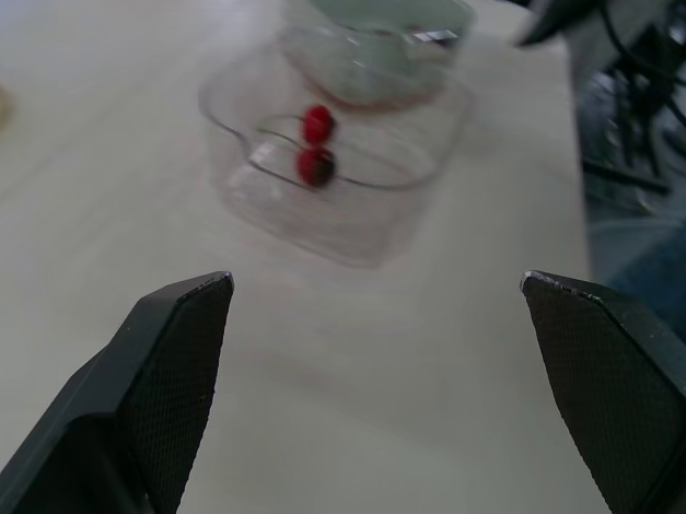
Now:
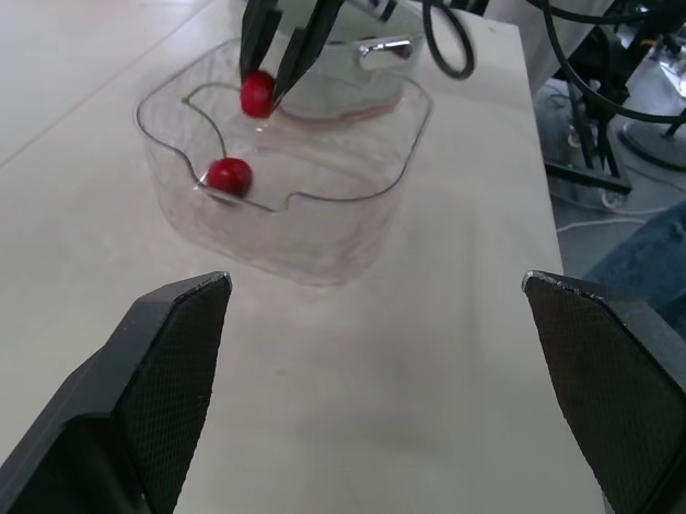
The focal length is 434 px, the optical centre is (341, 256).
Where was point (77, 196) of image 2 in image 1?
[141, 170]
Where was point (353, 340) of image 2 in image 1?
[384, 316]
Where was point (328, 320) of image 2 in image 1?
[362, 296]
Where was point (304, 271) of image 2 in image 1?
[342, 251]
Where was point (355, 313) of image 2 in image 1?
[386, 291]
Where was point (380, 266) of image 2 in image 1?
[412, 250]
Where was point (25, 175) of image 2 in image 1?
[96, 148]
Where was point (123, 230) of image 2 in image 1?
[181, 203]
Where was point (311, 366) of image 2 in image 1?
[345, 336]
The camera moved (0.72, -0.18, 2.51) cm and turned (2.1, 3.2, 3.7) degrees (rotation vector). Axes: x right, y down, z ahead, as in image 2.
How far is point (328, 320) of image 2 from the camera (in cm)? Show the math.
Same point in image 1: (362, 296)
Lens distortion: small
With the camera's turn undone = (362, 296) rotated by (-2.1, -3.2, -3.7) degrees = (341, 311)
Shift in x = 341 − 328 = 13 px
Pixels from centre = 341 − 341 = 0 px
Depth = (focal length × move right − pixels from centre × move ahead) / shift = (434 × 0.72 − 0 × 2.51) / 13 = (312.48 − 0) / 13 = 312.48 / 13 = 24.0 cm
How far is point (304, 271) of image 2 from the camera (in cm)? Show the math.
Same point in image 1: (342, 251)
Lens distortion: small
With the camera's turn undone = (342, 251) rotated by (-2.1, -3.2, -3.7) degrees = (318, 268)
Shift in x = 318 − 304 = 14 px
Pixels from centre = 318 − 341 = -23 px
Depth = (focal length × move right − pixels from centre × move ahead) / shift = (434 × 0.72 − (-23) × 2.51) / 14 = (312.48 − (-57.73)) / 14 = 370.21 / 14 = 26.4 cm
